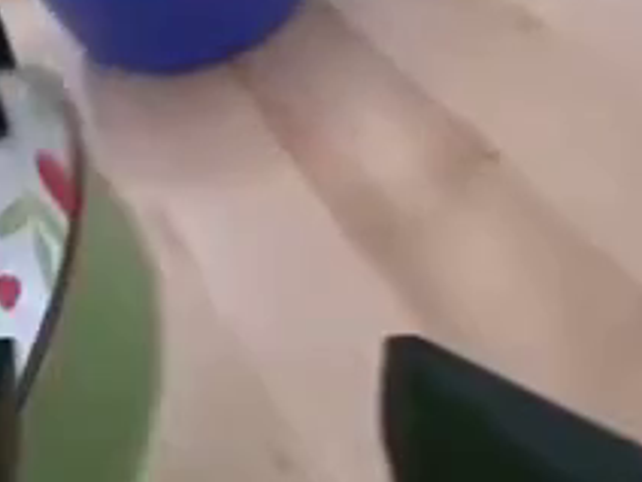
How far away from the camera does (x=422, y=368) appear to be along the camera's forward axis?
0.099 m

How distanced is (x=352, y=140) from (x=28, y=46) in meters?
0.162

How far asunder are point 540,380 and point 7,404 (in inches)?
6.81

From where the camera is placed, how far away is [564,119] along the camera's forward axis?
0.306 m

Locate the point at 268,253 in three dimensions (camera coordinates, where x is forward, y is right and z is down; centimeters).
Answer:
(28.9, -1.7, 0.3)

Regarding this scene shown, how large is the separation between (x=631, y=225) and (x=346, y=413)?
0.297 feet

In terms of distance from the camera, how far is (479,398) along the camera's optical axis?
0.297ft

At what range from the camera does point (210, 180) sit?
31.7 cm

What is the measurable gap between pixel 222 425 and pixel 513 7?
18.4 centimetres

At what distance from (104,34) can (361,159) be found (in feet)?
0.351

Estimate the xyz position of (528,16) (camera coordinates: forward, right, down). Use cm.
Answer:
(34.4, 6.6, -7.5)

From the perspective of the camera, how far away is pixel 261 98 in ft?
1.120

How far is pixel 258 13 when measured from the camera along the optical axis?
351 millimetres

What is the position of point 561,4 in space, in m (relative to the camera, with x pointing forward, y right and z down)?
(0.346, 0.077, -0.079)

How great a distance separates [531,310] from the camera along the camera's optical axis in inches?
10.18

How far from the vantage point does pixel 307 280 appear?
0.913 ft

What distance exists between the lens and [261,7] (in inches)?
13.77
